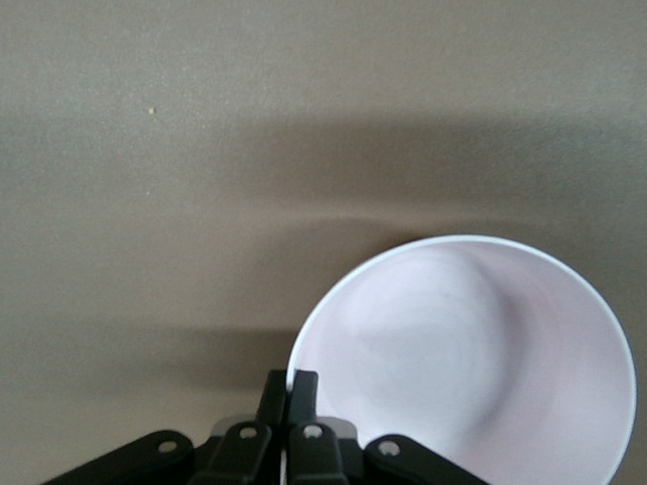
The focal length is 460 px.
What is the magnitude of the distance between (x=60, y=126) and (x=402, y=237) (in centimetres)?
13.5

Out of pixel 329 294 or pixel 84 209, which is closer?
pixel 329 294

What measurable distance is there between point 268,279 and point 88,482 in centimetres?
9.7

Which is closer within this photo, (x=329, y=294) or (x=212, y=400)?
(x=329, y=294)

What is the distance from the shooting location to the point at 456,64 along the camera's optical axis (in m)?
0.166

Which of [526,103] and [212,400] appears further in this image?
[212,400]

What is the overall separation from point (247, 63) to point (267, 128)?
0.077ft

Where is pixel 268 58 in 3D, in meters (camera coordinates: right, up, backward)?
(-0.020, 0.066, -0.165)

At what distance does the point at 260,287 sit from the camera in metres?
0.184

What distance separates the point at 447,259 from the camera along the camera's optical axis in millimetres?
177

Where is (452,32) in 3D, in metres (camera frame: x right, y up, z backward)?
(0.046, 0.075, -0.164)

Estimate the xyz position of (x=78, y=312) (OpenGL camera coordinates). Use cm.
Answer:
(-9.9, -2.9, -18.5)

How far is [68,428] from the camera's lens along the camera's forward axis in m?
0.197

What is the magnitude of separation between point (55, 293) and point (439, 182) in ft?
0.517

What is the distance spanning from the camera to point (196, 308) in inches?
7.31

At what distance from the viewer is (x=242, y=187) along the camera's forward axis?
175mm

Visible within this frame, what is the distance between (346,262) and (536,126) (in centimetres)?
8.8

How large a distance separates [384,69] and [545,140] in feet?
0.217

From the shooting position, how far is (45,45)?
162mm

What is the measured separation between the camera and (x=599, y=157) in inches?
6.89

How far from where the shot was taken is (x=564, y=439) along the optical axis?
17.3 cm
